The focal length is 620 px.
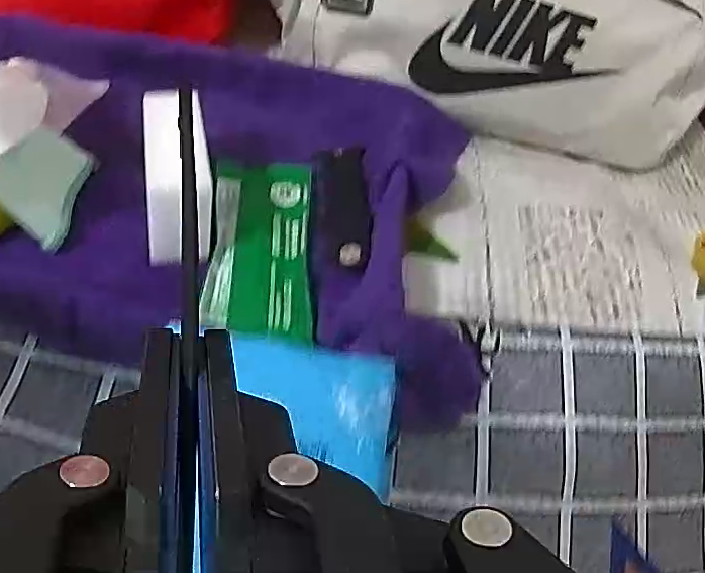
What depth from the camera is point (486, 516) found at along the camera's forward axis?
0.258ft

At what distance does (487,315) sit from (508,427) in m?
0.067

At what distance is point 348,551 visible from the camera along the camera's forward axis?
7.0 centimetres

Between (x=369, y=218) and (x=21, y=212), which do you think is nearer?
(x=21, y=212)

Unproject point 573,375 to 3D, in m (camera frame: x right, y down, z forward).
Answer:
(0.110, 0.045, 0.292)

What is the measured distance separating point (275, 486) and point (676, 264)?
36.1cm

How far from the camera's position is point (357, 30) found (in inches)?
14.41

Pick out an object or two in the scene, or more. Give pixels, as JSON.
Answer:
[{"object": "thin dark strap", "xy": [190, 270]}]

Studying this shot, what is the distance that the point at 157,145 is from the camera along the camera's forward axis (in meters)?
0.284

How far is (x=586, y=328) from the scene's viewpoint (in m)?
0.306

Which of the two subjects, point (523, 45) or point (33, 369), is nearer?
point (33, 369)

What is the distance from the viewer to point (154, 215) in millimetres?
280

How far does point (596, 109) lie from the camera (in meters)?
0.381

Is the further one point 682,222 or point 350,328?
point 682,222

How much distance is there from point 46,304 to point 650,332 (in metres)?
0.299

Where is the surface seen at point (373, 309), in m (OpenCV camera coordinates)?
(0.009, 0.010, 0.276)

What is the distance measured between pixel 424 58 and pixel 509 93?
0.195ft

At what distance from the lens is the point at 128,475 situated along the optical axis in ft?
0.262
